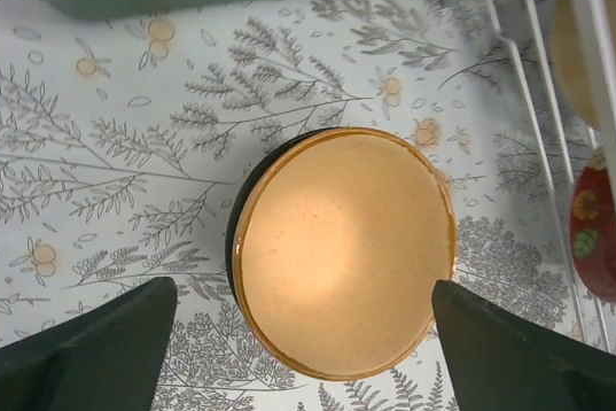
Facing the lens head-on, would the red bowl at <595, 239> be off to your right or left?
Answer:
left
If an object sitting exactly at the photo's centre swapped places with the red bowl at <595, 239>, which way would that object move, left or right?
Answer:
right
